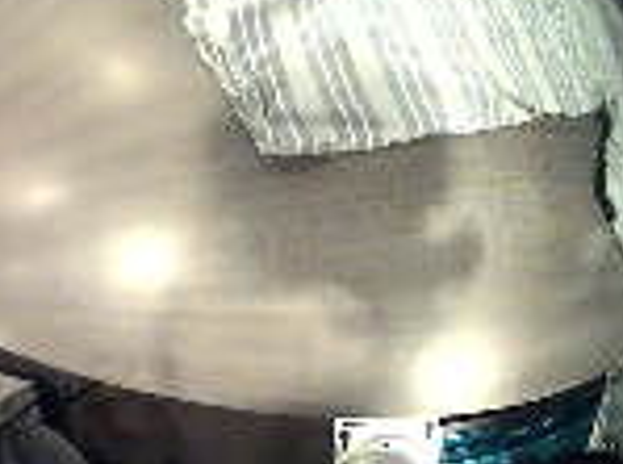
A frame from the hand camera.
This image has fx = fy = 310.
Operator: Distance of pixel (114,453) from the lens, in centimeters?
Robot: Around 111.7cm.
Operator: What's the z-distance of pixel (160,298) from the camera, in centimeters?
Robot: Around 28.3cm.
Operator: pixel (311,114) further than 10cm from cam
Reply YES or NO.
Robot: YES.
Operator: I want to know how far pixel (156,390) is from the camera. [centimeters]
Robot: Around 28.7cm.
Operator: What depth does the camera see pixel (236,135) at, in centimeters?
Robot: Around 27.7cm.
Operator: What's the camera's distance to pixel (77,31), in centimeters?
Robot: Around 27.6cm.
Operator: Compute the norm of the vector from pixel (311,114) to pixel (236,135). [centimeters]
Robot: Around 6.7cm.
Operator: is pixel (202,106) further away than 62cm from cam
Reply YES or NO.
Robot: NO.
